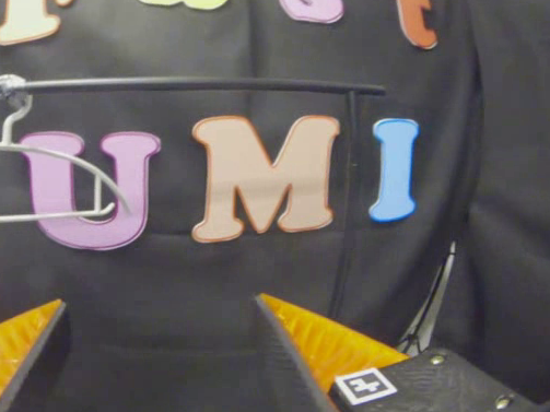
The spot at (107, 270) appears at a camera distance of 70.9 cm.
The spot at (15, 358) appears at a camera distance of 8.3 cm.
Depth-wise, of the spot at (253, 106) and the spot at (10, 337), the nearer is the spot at (10, 337).
